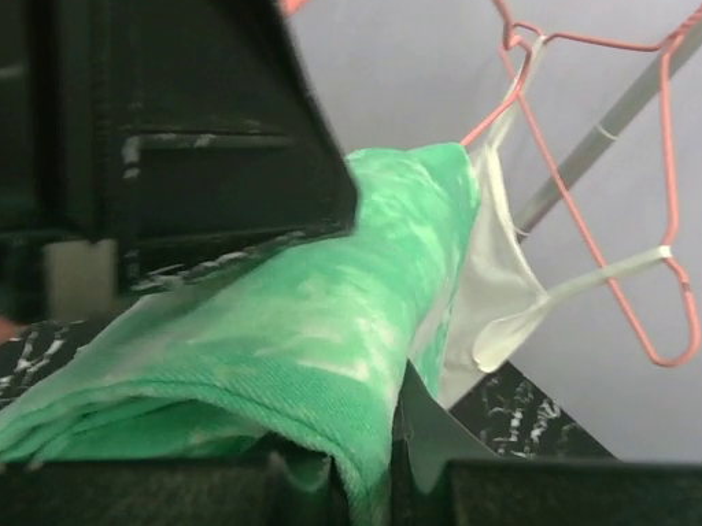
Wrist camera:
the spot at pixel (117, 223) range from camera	76 millimeters
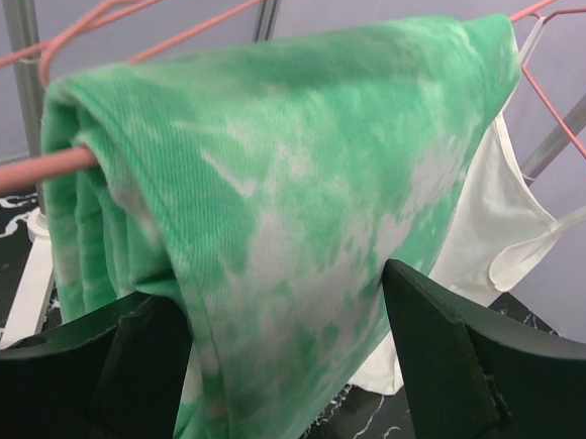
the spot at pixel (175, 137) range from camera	80 millimeters
